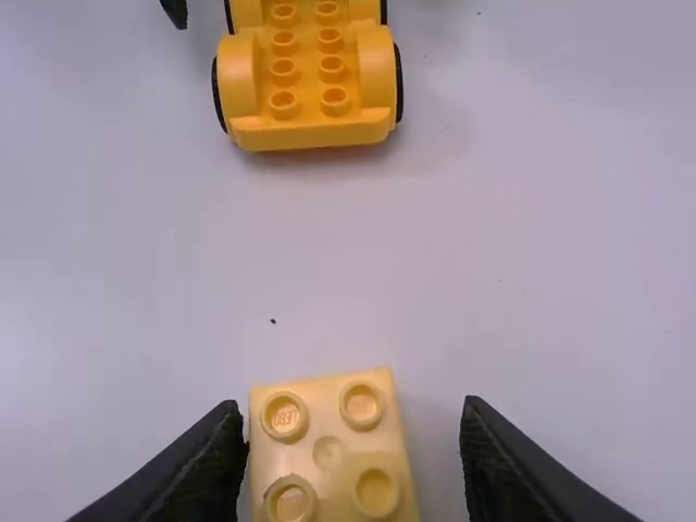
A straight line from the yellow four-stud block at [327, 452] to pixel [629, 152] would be 14 centimetres long.
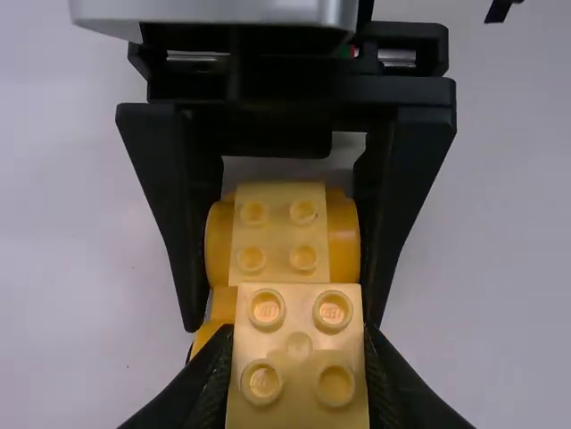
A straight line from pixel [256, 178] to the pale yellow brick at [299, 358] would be 11 centimetres long.
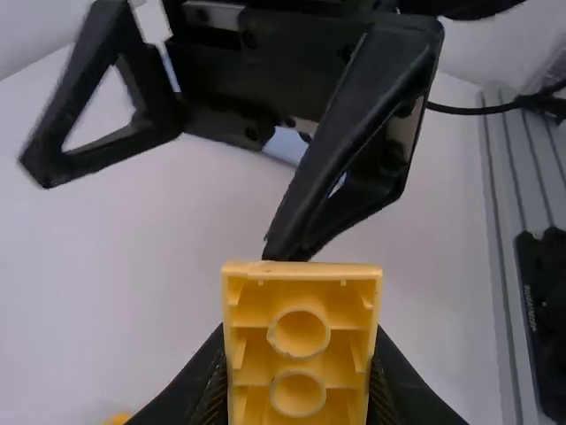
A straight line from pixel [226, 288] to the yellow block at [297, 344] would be 2 centimetres long.
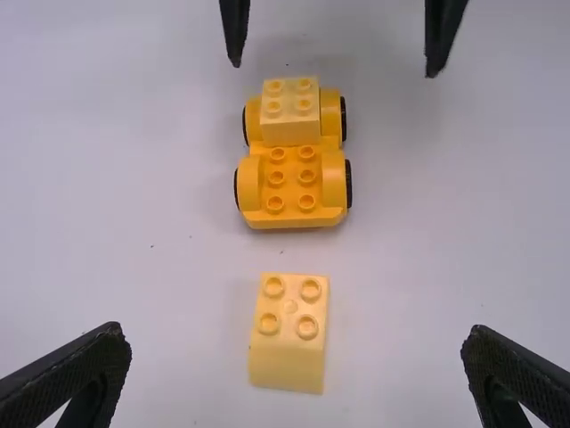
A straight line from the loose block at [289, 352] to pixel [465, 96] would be 20 centimetres long.
